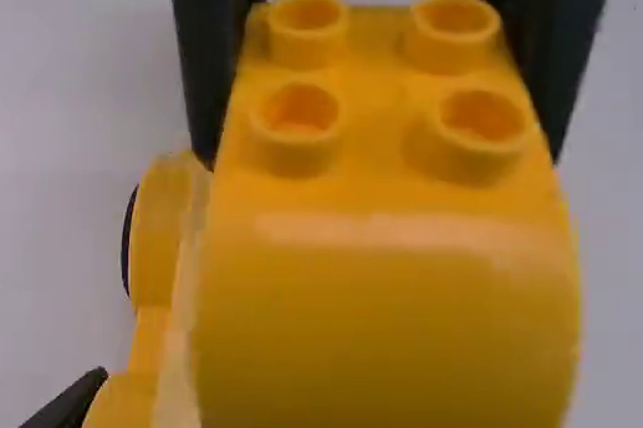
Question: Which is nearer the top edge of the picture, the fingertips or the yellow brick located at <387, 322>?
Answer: the yellow brick located at <387, 322>

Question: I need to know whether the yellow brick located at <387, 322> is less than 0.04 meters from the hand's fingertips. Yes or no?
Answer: no

